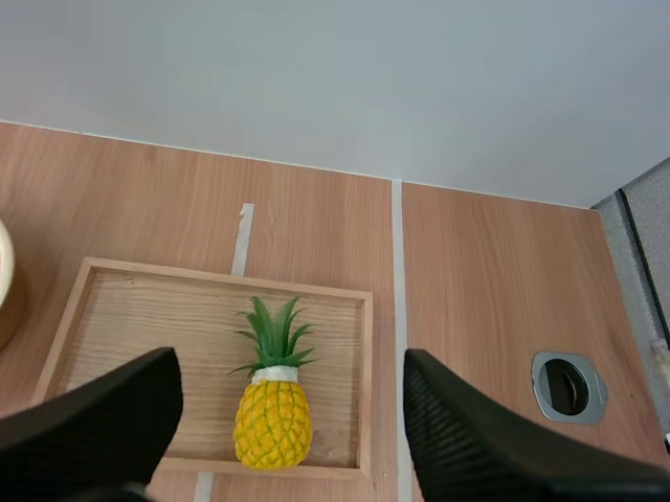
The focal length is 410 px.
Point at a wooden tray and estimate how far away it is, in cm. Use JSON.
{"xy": [129, 309], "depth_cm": 35.4}
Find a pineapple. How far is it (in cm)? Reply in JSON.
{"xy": [273, 423], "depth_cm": 28.4}
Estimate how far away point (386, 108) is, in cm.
36.8
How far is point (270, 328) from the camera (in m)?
0.32
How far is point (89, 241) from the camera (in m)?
0.38
